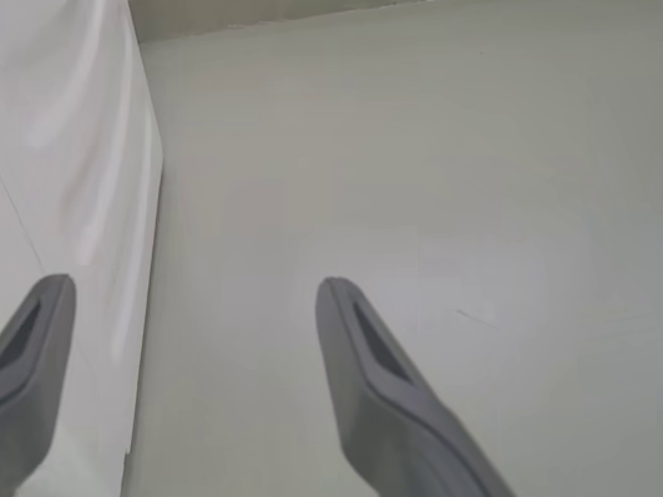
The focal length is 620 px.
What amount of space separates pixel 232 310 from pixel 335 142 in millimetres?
277

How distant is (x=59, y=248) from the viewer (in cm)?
32.6

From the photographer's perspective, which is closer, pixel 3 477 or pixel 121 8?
pixel 3 477

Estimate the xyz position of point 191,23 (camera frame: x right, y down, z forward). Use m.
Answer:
(-0.226, -0.369, 0.970)

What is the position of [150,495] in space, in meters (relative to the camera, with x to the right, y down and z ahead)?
(-0.133, 0.184, 0.437)

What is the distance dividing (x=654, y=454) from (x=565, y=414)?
58 mm

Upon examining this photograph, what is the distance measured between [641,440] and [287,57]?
2.131 ft

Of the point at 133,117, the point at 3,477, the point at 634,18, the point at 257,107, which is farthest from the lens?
the point at 634,18

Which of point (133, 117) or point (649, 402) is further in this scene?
point (133, 117)

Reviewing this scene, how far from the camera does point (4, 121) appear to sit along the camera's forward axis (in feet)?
0.871

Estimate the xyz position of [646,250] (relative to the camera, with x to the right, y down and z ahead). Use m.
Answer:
(0.269, 0.002, 0.618)

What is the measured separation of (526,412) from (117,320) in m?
0.312

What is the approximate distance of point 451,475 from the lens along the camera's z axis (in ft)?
0.251

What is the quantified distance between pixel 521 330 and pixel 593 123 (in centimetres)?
31.8

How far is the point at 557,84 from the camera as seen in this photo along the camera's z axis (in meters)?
0.818

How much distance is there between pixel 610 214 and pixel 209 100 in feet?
1.597

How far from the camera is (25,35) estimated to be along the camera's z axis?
30.5 cm

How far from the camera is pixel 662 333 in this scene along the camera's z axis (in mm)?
553

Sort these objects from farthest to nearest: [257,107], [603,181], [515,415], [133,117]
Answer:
[257,107] > [603,181] > [133,117] > [515,415]

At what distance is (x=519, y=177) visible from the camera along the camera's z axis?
27.38 inches

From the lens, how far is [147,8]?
3.083 feet

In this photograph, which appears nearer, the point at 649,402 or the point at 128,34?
the point at 649,402

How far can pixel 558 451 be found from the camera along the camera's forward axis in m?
0.477
